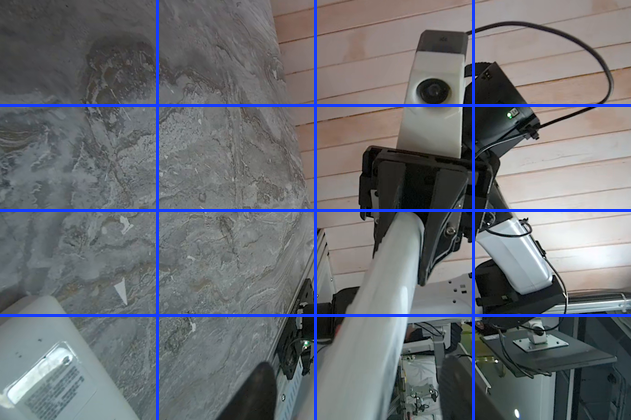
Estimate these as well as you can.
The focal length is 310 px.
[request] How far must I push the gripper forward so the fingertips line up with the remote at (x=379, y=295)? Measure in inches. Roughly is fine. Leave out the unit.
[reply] 1
